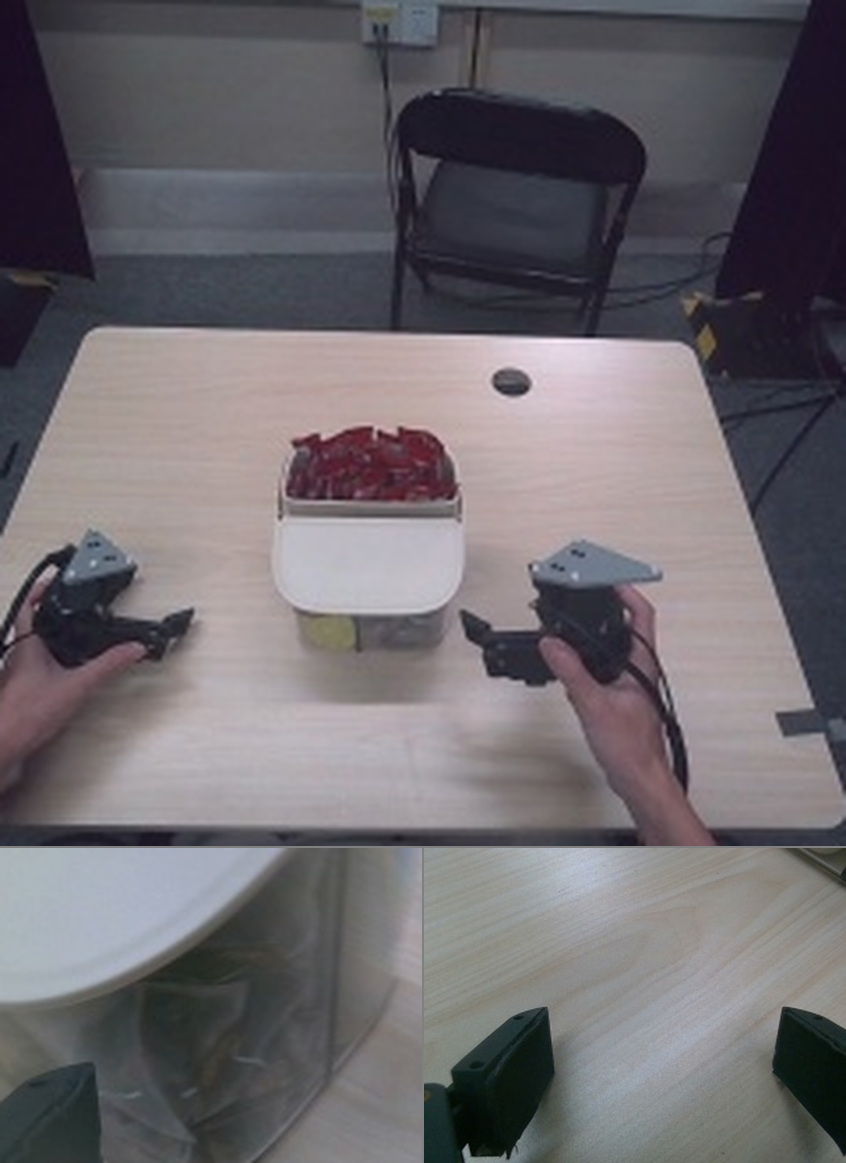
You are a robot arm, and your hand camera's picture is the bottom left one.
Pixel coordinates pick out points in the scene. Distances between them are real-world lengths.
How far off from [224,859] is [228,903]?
13 mm

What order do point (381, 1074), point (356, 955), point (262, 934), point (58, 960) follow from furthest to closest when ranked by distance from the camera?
point (381, 1074), point (356, 955), point (262, 934), point (58, 960)

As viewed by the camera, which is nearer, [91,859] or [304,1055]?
[91,859]

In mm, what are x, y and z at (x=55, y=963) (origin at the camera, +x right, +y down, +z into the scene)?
(-28, -8, 109)

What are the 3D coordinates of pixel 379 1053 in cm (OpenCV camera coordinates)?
(6.7, 1.9, 21.8)

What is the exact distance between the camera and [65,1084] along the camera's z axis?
88mm

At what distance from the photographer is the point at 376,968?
200 millimetres

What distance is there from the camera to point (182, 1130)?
6.22 inches

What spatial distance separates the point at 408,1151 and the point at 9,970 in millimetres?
144

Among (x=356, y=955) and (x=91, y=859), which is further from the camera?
(x=356, y=955)

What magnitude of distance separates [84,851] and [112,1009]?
0.116 feet

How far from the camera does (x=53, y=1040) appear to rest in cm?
14.6

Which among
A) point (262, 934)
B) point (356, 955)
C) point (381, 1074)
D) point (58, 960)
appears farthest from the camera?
point (381, 1074)

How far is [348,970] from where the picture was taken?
176 mm

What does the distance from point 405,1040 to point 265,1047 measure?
9.1 cm

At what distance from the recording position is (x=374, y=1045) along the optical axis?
22.1cm

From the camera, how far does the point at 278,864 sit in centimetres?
11.3

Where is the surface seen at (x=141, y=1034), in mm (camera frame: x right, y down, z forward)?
(-15, 7, 130)

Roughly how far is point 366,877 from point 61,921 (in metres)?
0.084

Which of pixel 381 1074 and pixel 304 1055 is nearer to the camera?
pixel 304 1055

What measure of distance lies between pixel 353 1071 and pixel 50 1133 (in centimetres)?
15.6

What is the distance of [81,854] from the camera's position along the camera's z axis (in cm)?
13.0

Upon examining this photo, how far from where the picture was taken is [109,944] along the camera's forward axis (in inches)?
4.26
